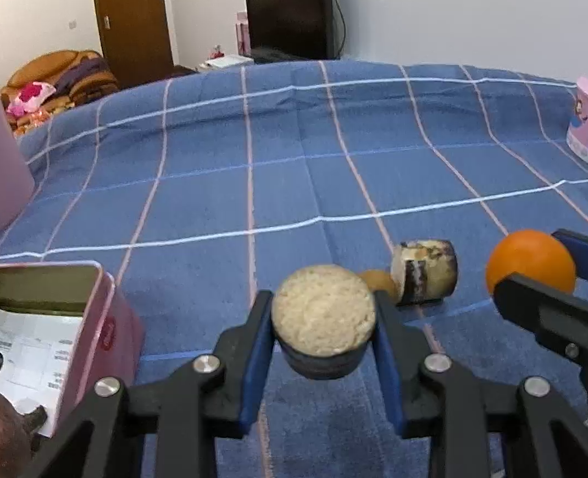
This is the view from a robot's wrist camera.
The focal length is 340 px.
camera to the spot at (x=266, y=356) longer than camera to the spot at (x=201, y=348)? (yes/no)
No.
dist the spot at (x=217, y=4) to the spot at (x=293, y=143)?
286.0 cm.
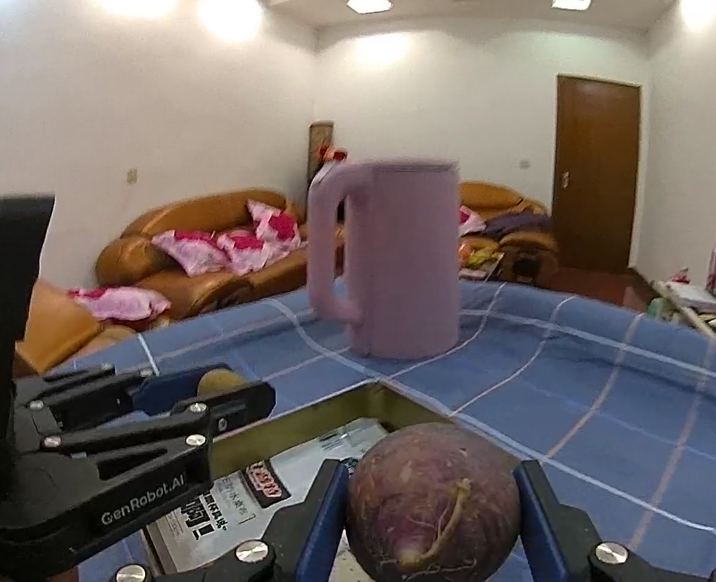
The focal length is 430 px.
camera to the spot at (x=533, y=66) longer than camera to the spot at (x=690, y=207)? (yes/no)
Yes.
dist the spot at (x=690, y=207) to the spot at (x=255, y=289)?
297.4 cm.
